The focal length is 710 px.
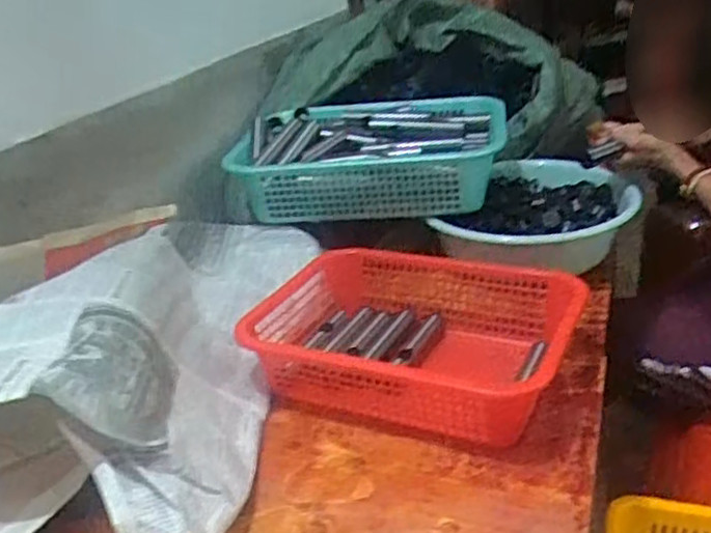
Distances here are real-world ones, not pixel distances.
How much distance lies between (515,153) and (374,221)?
275 mm

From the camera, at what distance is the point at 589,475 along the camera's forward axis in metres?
0.625

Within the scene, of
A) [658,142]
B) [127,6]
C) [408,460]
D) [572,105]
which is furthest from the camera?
[572,105]

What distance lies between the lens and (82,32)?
0.932 m

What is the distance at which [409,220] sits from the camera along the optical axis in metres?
0.899

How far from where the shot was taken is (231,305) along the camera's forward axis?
0.860m

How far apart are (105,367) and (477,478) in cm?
34.1

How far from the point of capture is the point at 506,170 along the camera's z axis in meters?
0.993

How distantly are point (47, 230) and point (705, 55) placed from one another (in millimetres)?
801

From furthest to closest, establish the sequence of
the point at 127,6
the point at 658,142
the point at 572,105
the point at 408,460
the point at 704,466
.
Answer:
1. the point at 572,105
2. the point at 704,466
3. the point at 658,142
4. the point at 127,6
5. the point at 408,460

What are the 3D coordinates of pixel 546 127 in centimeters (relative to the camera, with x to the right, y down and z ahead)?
(29.3, -21.4, 108.7)

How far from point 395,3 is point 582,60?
1.049 feet

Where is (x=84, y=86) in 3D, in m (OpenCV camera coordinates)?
(-0.441, -0.293, 1.155)

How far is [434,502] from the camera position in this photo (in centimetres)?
62.5

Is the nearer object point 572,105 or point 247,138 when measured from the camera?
point 247,138

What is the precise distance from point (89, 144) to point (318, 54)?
39.5cm

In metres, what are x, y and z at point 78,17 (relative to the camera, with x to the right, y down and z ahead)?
(-0.341, -0.307, 0.872)

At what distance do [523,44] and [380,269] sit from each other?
42.5cm

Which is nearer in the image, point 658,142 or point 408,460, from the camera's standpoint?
point 408,460

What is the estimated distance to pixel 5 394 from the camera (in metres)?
0.532

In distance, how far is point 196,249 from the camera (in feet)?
2.908

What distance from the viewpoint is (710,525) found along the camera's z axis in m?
0.966

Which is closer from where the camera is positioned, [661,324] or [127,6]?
[127,6]
